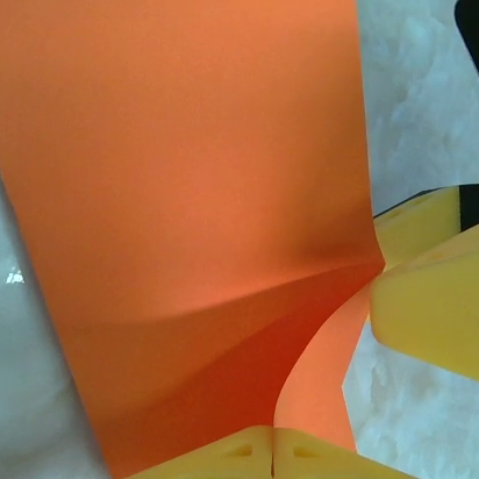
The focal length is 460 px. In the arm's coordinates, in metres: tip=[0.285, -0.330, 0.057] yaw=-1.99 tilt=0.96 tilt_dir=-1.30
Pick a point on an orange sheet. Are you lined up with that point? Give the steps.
Orange sheet: pixel (178, 140)
Spot straight below the gripper: (178, 425)
Offset right in the image ≈ -0.006 m
Offset up in the image ≈ 0.072 m
Image right, in the arm's axes = (cos(yaw), sin(yaw)) = (cos(-1.99), sin(-1.99)) = (-0.407, -0.913)
Image up, in the arm's axes = (-sin(yaw), cos(yaw)) = (0.913, -0.407)
Move = offset right × image right + offset up × image up = -0.006 × (-0.407, -0.913) + 0.072 × (0.913, -0.407) = (0.068, -0.024) m
New position = tip + move = (0.285, -0.330) + (0.068, -0.024) = (0.353, -0.354) m
Distance to move = √(0.068² + (-0.024)²) = 0.072 m
Lined up (within 0.02 m)? 0.072 ≥ 0.02, so no
